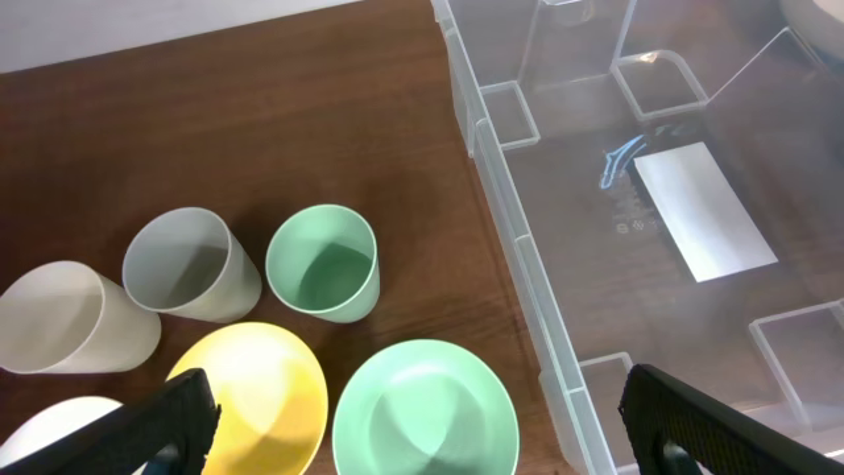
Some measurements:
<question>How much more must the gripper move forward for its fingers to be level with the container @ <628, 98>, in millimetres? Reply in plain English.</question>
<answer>Only counting the approach direction, the container @ <628, 98> is forward of the fingertip plane by 376 mm.</answer>
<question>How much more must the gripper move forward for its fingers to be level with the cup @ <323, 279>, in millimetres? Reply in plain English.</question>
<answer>Only counting the approach direction, the cup @ <323, 279> is forward of the fingertip plane by 242 mm.</answer>
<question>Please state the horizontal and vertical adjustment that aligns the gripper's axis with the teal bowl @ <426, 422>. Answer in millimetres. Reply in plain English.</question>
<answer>The alignment correction needed for the teal bowl @ <426, 422> in the gripper's own frame is 3 mm right and 192 mm down.</answer>
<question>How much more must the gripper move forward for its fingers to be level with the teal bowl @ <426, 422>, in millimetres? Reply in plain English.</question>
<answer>Only counting the approach direction, the teal bowl @ <426, 422> is forward of the fingertip plane by 156 mm.</answer>
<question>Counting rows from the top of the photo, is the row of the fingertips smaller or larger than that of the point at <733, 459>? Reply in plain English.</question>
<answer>The row number is smaller for the fingertips.</answer>
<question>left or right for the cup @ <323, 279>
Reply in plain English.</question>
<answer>To bring the tool in line with the cup @ <323, 279>, nudge it left.</answer>
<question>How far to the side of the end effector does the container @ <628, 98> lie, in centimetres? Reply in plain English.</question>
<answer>Seen from the wrist camera, the container @ <628, 98> is offset from the fingertips by 20.6 cm right.</answer>
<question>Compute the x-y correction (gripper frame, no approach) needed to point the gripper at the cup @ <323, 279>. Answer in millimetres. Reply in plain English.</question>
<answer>The alignment correction needed for the cup @ <323, 279> in the tool frame is 85 mm left and 120 mm down.</answer>
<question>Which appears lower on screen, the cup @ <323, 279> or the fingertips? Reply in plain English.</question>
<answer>In the image, the fingertips appear lower than the cup @ <323, 279>.</answer>
